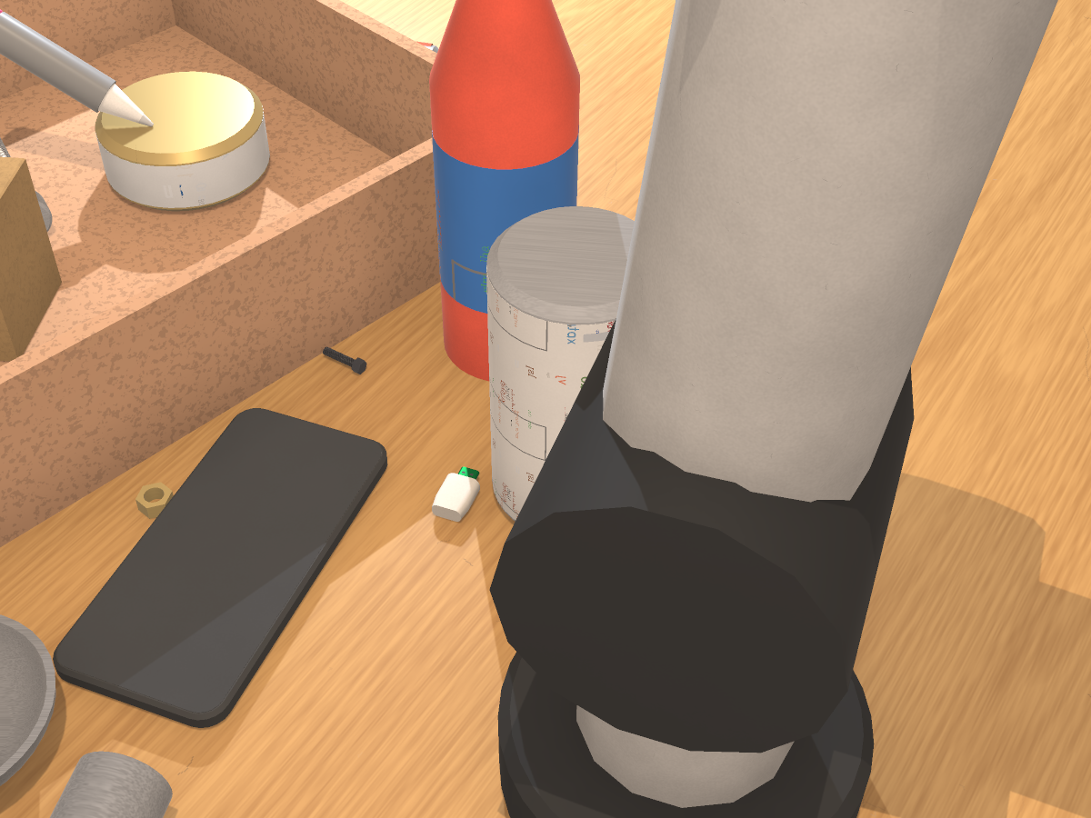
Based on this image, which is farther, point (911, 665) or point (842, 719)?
point (911, 665)

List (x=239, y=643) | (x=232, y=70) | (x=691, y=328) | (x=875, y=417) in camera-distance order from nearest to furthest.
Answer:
(x=691, y=328)
(x=875, y=417)
(x=239, y=643)
(x=232, y=70)

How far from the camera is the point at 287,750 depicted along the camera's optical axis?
19.69 inches

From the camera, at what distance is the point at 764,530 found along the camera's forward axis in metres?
0.336

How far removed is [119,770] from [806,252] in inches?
11.59

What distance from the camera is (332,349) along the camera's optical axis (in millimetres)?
645

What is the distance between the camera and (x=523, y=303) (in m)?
0.491

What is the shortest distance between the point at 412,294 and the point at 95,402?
170 mm

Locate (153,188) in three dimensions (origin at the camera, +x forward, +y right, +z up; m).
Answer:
(0.709, -0.196, 0.110)

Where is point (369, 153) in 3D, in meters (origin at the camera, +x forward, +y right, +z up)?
(0.762, -0.095, 0.138)

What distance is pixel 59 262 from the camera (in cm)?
69.2

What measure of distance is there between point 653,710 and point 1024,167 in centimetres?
48.7

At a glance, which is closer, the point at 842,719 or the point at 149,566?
the point at 842,719

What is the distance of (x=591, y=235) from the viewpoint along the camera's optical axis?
515 mm

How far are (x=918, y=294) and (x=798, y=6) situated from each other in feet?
0.261

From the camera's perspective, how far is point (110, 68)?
821 millimetres

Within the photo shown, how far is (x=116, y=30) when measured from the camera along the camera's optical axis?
0.829 metres
